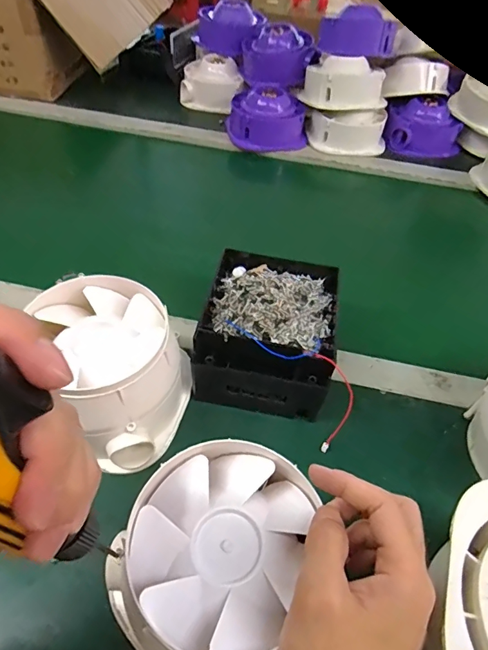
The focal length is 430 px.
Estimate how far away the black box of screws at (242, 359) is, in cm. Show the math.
Edges: (278, 257), (251, 410)
Physical span ≈ 15.0 cm
Span in the image = √((278 - 251)² + (410 - 257)²) = 155 px
Depth = focal length · physical span / span in the image = 430 · 15.0 / 155 = 41.6 cm
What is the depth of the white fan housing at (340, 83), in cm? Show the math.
Edges: (296, 92), (381, 92)
Physical span ≈ 14.3 cm
Span in the image = 381 - 296 = 85 px
Depth = focal length · physical span / span in the image = 430 · 14.3 / 85 = 72.3 cm
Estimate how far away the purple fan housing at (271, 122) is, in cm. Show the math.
Edges: (226, 119), (305, 119)
Physical span ≈ 13.9 cm
Span in the image = 305 - 226 = 79 px
Depth = focal length · physical span / span in the image = 430 · 13.9 / 79 = 75.7 cm
